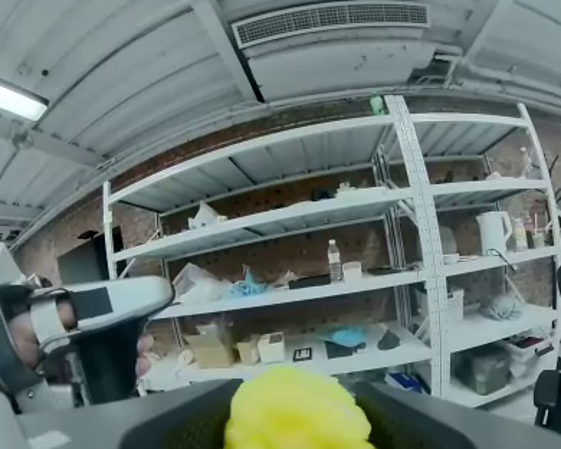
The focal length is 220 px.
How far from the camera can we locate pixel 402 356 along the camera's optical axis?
0.833 metres

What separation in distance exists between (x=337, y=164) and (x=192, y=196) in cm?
115.9

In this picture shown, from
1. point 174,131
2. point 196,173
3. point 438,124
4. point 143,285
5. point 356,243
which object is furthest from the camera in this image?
point 174,131

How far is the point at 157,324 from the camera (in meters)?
1.857

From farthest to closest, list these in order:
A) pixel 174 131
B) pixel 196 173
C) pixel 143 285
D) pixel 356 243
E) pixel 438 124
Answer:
pixel 174 131 → pixel 356 243 → pixel 196 173 → pixel 438 124 → pixel 143 285

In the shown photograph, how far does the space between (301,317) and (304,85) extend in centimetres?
181.2

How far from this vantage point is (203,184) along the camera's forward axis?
5.193ft

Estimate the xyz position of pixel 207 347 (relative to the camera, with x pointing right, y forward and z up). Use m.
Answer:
(-0.438, 1.095, -0.689)

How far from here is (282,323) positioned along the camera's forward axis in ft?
5.224

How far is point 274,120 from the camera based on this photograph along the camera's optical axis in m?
1.900

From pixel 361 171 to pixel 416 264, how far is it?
2.671 feet

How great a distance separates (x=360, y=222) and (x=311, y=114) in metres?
1.015

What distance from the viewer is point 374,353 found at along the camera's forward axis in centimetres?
92.6

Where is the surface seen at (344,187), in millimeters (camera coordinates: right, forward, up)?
(346, 1181, 209)

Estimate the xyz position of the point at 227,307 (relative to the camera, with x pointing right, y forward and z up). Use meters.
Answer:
(-0.281, 1.061, -0.420)

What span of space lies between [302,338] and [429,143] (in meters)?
1.611

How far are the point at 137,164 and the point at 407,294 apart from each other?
9.281 ft

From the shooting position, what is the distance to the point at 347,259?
156.4 cm

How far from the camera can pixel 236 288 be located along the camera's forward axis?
1095 mm

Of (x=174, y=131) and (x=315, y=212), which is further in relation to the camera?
(x=174, y=131)

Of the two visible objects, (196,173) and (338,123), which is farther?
(196,173)

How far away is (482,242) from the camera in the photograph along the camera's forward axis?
3.164 feet

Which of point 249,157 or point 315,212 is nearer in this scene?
point 315,212
